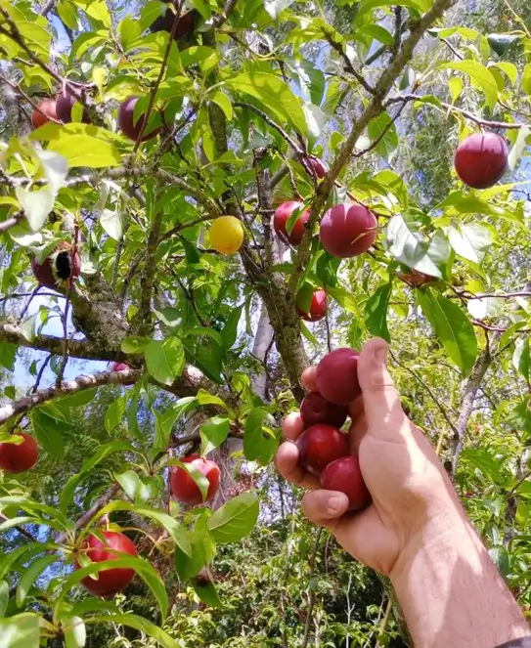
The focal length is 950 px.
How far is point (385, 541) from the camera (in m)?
0.59
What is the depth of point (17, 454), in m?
0.71
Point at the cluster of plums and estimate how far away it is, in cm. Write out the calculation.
Pixel: (329, 424)
Edges: (331, 352), (352, 510)
Size in pixels = √((352 − 331)² + (510 − 352)²) = 159 px
Physical size ≈ 10.3 cm
Depth = focal length × physical size / size in pixels = 950 × 10.3 / 159 = 61.5 cm
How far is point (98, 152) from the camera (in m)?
0.43
